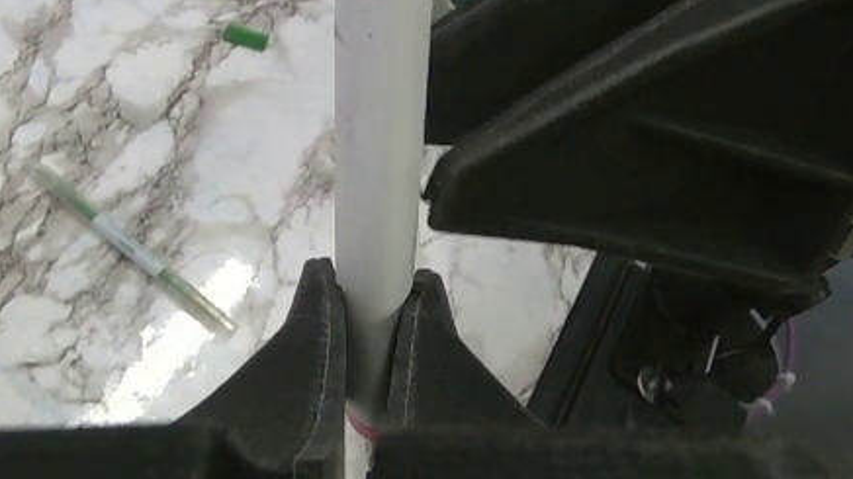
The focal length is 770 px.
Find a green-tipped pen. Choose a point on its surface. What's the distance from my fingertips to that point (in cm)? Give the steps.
Where the fingertips would meet: at (391, 287), depth: about 14.9 cm
Green-tipped pen: at (186, 294), depth: about 43.7 cm
Forward = object depth - fingertip depth = 43.7 - 14.9 = 28.8 cm
Right of the fingertips: about -12.9 cm
Down from the fingertips: about 4.0 cm
Distance = sqrt(forward^2 + right^2 + down^2) = sqrt(28.8^2 + (-12.9)^2 + 4.0^2) = 31.8 cm
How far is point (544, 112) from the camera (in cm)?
11.9
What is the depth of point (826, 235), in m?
0.142
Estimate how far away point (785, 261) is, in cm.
14.7
